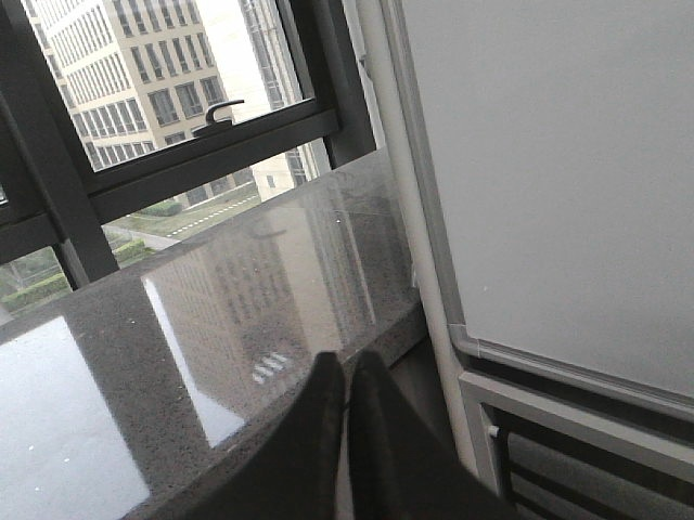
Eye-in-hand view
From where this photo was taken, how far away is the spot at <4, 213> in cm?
92.5 cm
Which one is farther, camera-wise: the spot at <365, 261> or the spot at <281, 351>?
the spot at <365, 261>
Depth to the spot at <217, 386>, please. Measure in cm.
47.7 cm
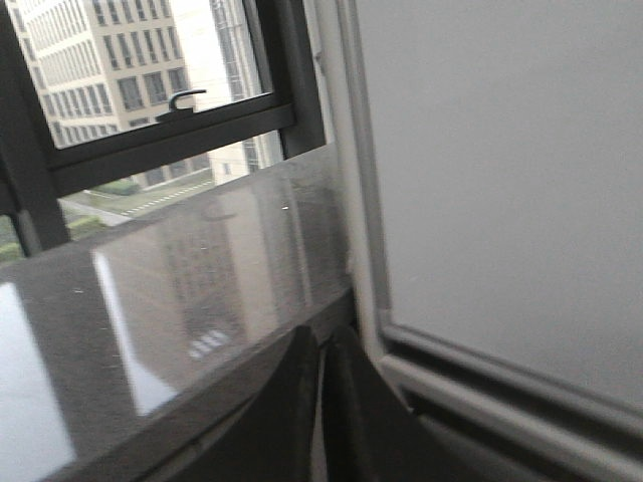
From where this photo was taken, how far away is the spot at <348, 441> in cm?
7.2 cm
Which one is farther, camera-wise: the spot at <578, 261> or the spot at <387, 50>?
the spot at <387, 50>
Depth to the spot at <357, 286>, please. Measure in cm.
46.9 cm
